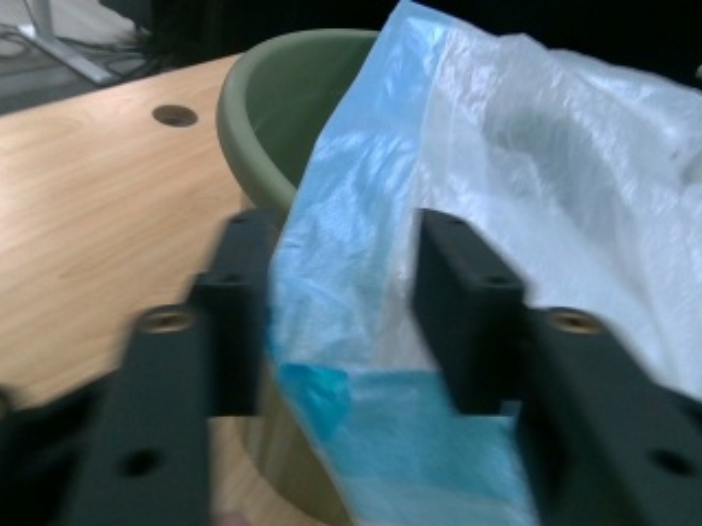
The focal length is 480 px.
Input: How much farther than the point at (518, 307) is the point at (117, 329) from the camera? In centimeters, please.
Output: About 22.1 cm.
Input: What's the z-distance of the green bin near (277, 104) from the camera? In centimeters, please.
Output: Maybe 21.8 cm.
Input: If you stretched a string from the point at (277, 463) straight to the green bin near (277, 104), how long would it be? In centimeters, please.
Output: My estimate is 17.9 cm.
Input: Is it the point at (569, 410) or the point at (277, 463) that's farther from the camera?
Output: The point at (277, 463), I'd say.
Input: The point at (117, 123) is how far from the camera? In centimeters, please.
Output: Somewhere near 47.0 cm.
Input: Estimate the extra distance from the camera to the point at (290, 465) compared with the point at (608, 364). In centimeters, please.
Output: About 16.5 cm.
